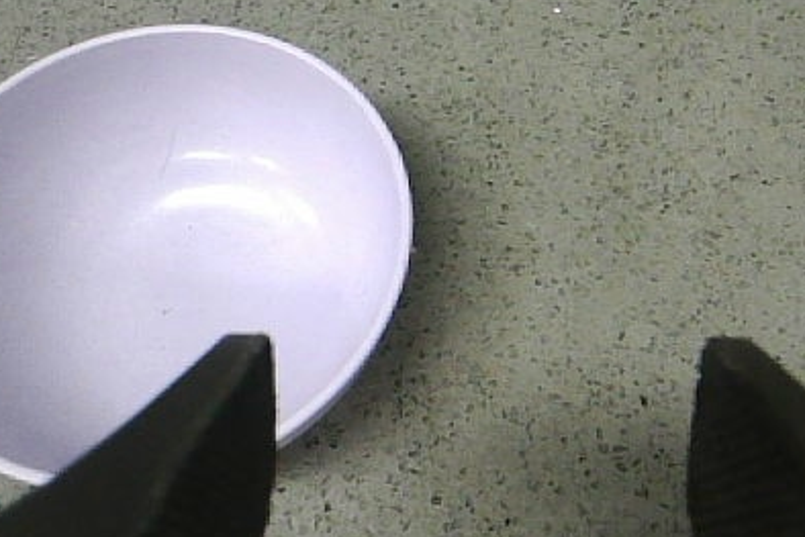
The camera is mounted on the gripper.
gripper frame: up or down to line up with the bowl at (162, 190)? down
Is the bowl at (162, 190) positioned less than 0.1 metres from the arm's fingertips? no
